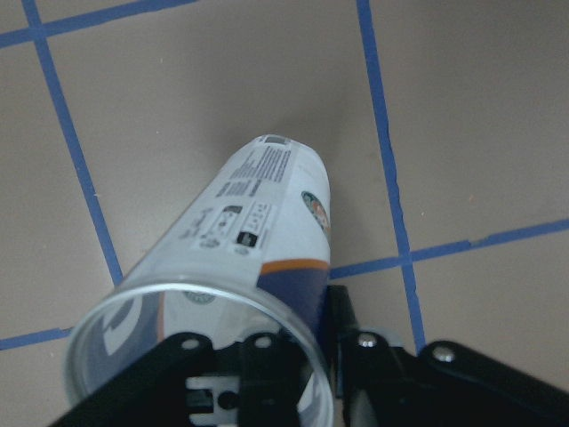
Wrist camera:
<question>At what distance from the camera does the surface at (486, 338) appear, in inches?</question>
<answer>approximately 14.3in</answer>
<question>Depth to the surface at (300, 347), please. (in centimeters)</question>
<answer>approximately 12.9cm</answer>
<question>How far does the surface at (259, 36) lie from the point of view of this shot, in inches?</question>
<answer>approximately 12.2in</answer>
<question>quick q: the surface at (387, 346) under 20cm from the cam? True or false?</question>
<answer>true</answer>
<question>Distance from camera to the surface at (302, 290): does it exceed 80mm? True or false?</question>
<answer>true</answer>
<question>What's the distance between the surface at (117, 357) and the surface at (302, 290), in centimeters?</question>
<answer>approximately 8.9cm</answer>
